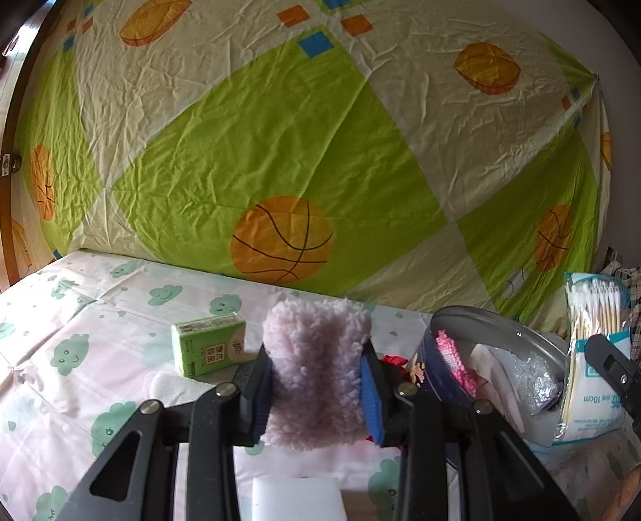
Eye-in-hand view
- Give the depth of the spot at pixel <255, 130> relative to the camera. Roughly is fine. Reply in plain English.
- Maybe 30 centimeters.
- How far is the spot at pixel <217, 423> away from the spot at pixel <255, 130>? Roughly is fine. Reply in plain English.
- Best guess: 33 centimeters.
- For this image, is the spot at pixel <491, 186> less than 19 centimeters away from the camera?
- no
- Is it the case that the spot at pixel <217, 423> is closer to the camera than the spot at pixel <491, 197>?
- yes
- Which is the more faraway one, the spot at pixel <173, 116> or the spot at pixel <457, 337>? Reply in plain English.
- It's the spot at pixel <457, 337>.
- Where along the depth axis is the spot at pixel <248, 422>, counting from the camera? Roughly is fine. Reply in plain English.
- 7 centimeters or so.
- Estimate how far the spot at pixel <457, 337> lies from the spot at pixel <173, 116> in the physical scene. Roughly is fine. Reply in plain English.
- ~54 centimeters
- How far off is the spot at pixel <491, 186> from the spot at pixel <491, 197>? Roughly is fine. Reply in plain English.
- I'd say 2 centimeters.
